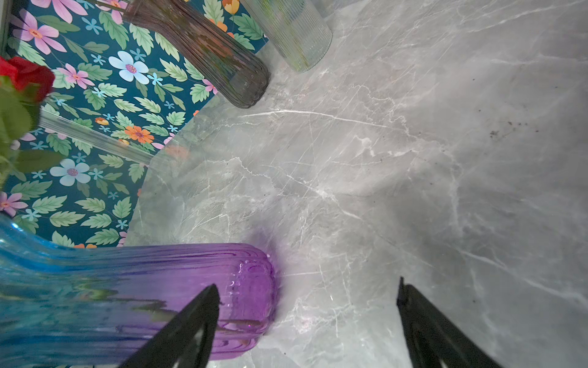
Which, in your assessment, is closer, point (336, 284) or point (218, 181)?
point (336, 284)

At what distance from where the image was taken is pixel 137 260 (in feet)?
0.547

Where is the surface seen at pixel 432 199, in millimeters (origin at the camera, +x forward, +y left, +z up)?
(171, -104, -17)

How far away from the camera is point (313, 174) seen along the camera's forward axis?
262 mm

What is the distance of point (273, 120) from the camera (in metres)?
0.361

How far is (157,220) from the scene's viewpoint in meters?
0.540

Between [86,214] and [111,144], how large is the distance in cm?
24.4

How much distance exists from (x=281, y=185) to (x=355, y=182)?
4.43 inches

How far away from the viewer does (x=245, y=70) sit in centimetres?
38.4

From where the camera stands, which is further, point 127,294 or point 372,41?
point 372,41

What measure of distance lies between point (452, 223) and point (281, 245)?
0.178 meters

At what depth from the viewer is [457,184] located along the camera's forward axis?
0.540 ft

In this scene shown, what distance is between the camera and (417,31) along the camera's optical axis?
9.48 inches

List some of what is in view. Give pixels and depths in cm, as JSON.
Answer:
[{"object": "vase", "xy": [159, 277], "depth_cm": 16.9}]

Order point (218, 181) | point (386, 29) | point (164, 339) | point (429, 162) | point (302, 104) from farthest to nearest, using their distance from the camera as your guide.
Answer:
1. point (218, 181)
2. point (302, 104)
3. point (386, 29)
4. point (429, 162)
5. point (164, 339)

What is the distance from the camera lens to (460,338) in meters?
0.064

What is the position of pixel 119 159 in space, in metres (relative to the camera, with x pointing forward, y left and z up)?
(0.786, 0.723, 0.064)

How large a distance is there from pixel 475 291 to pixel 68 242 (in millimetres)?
960
